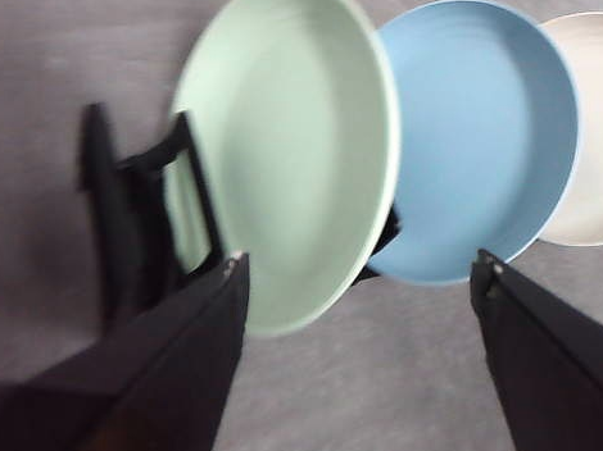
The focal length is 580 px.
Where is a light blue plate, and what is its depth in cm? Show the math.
Position in the image: (488, 104)
Edge pixels: (470, 265), (483, 2)
Apparent size = sqrt((483 - 470)^2 + (265 - 2)^2) = 263 px
True size: about 17.7 cm
Depth = focal length * true size / apparent size = 580 * 17.7 / 263 = 39.0 cm
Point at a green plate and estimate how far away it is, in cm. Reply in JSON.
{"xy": [285, 91], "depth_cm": 35.3}
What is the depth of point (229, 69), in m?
0.378
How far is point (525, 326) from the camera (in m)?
0.100
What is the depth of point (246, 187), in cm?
36.8
